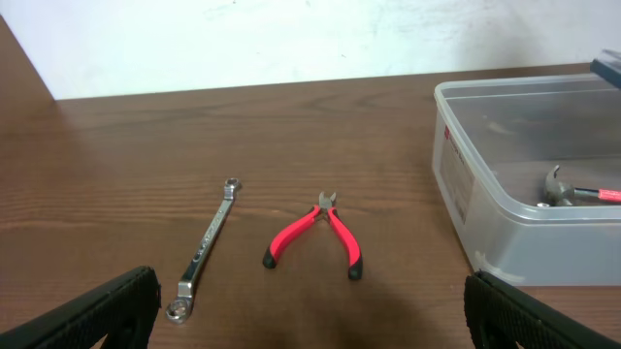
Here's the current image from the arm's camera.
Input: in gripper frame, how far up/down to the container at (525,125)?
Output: 2.7 centimetres down
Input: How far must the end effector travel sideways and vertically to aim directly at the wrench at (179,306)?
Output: 10.9 centimetres left, 13.9 centimetres down
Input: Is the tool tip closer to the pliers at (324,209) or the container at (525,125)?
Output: the pliers
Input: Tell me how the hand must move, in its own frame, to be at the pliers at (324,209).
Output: 1.2 centimetres right, 10.3 centimetres down, 20.5 centimetres forward
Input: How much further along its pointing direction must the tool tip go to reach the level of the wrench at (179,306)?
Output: about 11.3 centimetres
